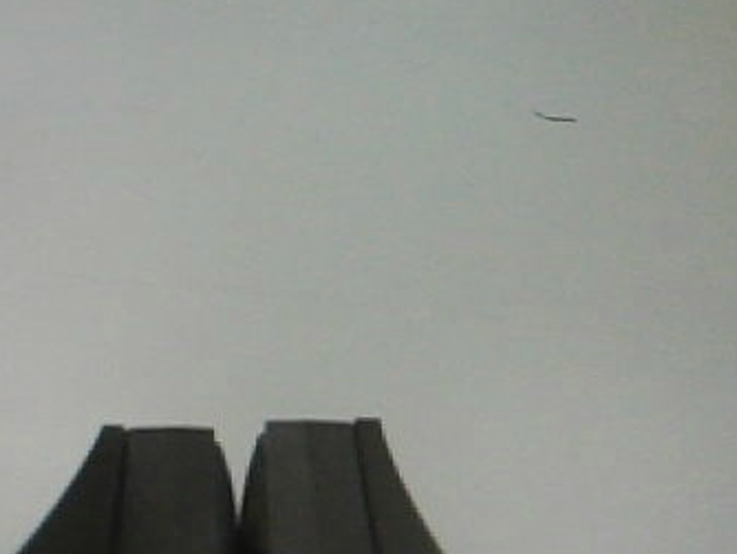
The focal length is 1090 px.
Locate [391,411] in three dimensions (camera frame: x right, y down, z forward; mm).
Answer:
(28, 167, 1376)

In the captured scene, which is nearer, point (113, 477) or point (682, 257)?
point (113, 477)

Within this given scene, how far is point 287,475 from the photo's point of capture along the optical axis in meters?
0.129

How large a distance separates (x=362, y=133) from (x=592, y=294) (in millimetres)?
547

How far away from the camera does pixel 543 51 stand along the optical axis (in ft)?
7.041

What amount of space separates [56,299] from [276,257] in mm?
333

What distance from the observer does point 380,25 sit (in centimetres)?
225.7

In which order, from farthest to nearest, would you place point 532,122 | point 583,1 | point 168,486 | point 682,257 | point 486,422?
point 583,1 → point 532,122 → point 682,257 → point 486,422 → point 168,486

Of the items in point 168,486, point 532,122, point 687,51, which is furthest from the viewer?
point 687,51

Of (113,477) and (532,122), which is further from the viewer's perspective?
(532,122)

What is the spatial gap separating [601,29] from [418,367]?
1.057 meters

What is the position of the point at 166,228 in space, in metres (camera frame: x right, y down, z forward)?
(-0.318, -0.076, 1.695)

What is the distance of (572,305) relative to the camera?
1.540 m

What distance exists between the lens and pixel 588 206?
1727mm

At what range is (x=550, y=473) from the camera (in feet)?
4.268

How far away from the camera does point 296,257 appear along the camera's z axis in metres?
1.633

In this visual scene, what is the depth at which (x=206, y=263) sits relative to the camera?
1.619 meters

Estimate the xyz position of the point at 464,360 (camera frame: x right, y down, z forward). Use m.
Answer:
(0.123, 0.108, 1.449)

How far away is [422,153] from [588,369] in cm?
56.5

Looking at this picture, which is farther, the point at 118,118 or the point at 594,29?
the point at 594,29

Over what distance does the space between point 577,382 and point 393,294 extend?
284mm

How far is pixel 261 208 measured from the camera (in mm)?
1731

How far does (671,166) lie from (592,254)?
28.2 centimetres
